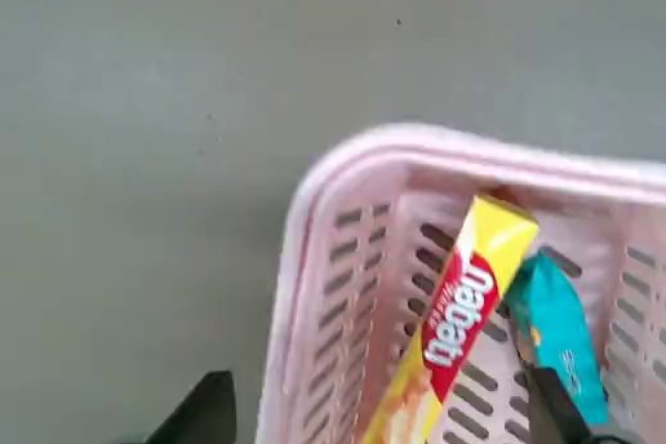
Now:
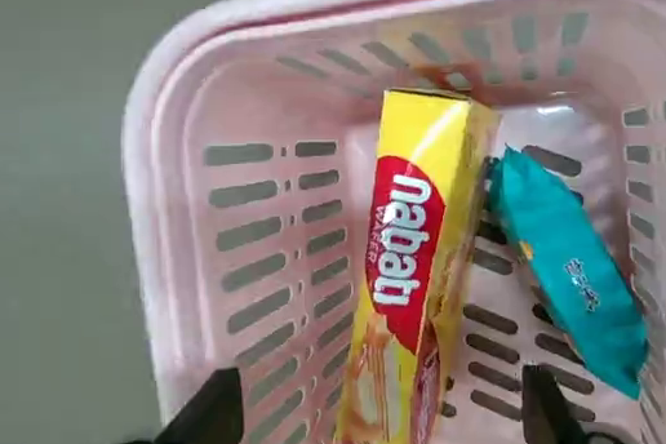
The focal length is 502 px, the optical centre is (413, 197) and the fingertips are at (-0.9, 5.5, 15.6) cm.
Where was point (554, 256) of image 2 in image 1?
[555, 345]
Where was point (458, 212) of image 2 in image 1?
[500, 299]
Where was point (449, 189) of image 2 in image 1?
[505, 285]
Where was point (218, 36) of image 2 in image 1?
[402, 151]
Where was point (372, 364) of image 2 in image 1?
[409, 407]
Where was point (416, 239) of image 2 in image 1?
[471, 318]
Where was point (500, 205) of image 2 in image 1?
[523, 296]
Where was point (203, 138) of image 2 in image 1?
[340, 208]
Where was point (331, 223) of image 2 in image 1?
[374, 272]
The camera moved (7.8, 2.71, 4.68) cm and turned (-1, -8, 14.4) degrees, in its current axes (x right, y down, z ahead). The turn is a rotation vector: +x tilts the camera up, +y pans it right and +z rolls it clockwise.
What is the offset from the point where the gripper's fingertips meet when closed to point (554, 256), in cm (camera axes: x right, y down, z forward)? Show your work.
Match in image 1: (555, 345)
Lens distortion: small
Corrected for the turn = (555, 345) rotated by (1, 8, -14.4) degrees = (667, 293)
Parallax in x = 667 - 554 = 113 px
Pixels from centre = 667 - 413 = 254 px
Depth = (focal length * move right - pixels from centre * move ahead) / parallax = (502 * 7.8 - 254 * 4.68) / 113 = (3915.6 - 1188.72) / 113 = 2726.88 / 113 = 24.1 cm
Right of the camera = (x - centre x) * depth / focal length = (554 - 413) * 24.1 / 502 = 6.8 cm
Down from the camera = (y - centre y) * depth / focal length = (256 - 197) * 24.1 / 502 = 2.8 cm
Offset = (right, down, depth) - fingertips = (6.8, 2.8, 24.1) - (-0.9, 5.5, 15.6) = (7.7, -2.7, 8.5) cm
Would closing now pinch that exact spot? no
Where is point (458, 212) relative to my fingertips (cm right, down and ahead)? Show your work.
Match in image 1: (500, 299)
Lens distortion: small
Corrected for the turn = (500, 299) rotated by (1, 8, -14.4) degrees = (596, 259)
Parallax in x = 596 - 458 = 138 px
Pixels from centre = 596 - 413 = 183 px
Depth = (focal length * move right - pixels from centre * move ahead) / parallax = (502 * 7.8 - 183 * 4.68) / 138 = (3915.6 - 856.44) / 138 = 3059.16 / 138 = 22.2 cm
Right of the camera = (x - centre x) * depth / focal length = (458 - 413) * 22.2 / 502 = 2.0 cm
Down from the camera = (y - centre y) * depth / focal length = (212 - 197) * 22.2 / 502 = 0.7 cm
Offset = (right, down, depth) - fingertips = (2.0, 0.7, 22.2) - (-0.9, 5.5, 15.6) = (2.9, -4.8, 6.6) cm
Would closing now pinch that exact spot? no
